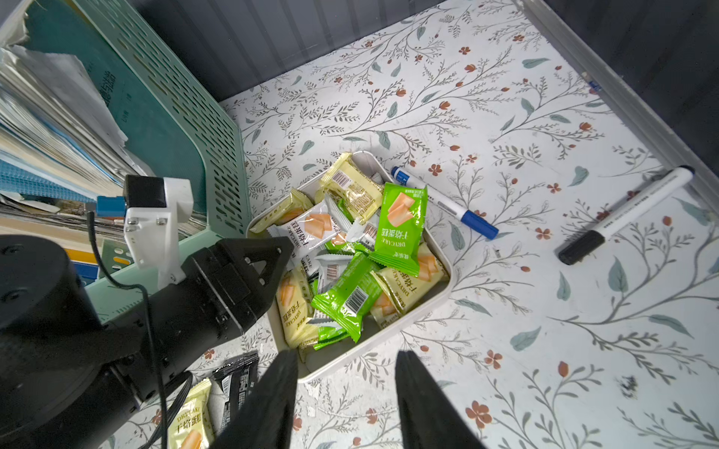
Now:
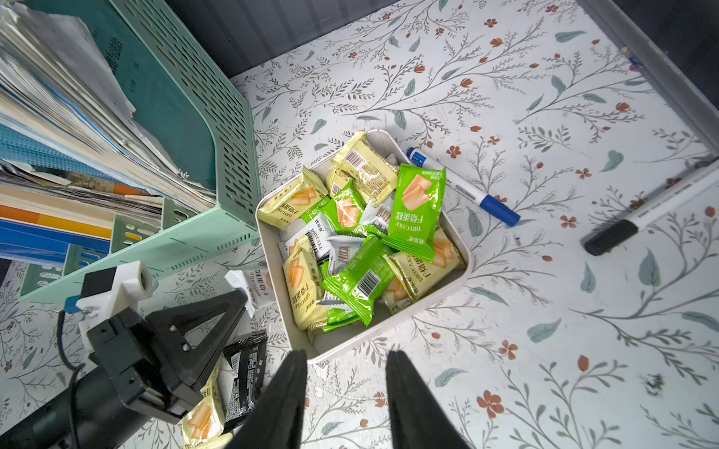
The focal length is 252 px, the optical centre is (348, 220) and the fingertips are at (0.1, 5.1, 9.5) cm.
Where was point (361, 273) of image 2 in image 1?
[349, 291]
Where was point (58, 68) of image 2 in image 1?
[54, 104]
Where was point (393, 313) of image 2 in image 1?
[382, 328]
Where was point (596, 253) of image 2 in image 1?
[569, 263]
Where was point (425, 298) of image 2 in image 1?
[413, 312]
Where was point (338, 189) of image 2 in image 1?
[326, 208]
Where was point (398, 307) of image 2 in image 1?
[387, 322]
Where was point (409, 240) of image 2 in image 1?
[395, 256]
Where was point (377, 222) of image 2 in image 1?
[364, 238]
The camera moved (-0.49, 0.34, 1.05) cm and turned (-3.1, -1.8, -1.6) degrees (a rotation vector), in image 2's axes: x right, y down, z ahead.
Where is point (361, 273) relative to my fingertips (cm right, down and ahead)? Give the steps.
Same point in image 1: (349, 291)
Lens distortion: small
Without the rotation = (349, 291) rotated by (3.1, 1.8, 1.6) degrees = (355, 277)
Disparity in x = 355 - 361 = -6 px, too small to triangulate
Depth ≈ 23.7 cm
Right of the camera ≈ 1.2 cm
Down from the camera ≈ 4.7 cm
From the fingertips = (right, down, depth) - fingertips = (1.2, 4.7, 23.7) - (0.1, 5.1, 9.5) = (1.1, -0.4, 14.2) cm
Between the fingers? no
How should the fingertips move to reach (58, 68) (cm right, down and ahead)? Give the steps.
Same point in image 1: (54, 104)
Lens distortion: small, but non-square pixels can throw off triangulation
Depth ≈ 17.3 cm
Right of the camera ≈ -20.0 cm
Down from the camera ≈ -9.7 cm
From the fingertips = (right, down, depth) - fingertips = (-20.0, -9.7, 17.3) - (0.1, 5.1, 9.5) = (-20.1, -14.8, 7.8) cm
Between the fingers? no
